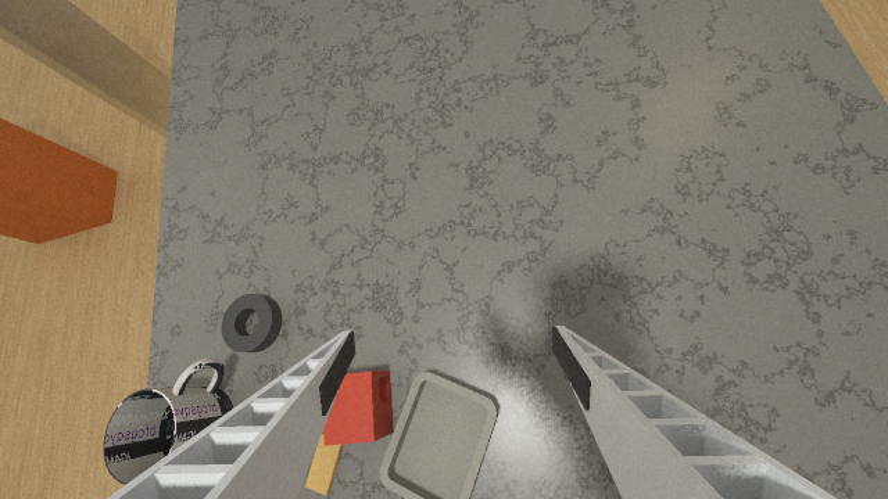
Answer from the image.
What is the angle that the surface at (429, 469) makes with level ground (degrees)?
0

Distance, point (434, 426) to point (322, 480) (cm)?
12.6

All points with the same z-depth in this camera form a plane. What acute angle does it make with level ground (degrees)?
21

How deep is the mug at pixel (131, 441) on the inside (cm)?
7.4

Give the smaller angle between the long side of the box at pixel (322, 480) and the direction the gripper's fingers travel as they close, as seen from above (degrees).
74

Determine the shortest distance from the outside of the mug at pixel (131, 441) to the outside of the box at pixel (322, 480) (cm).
10.8

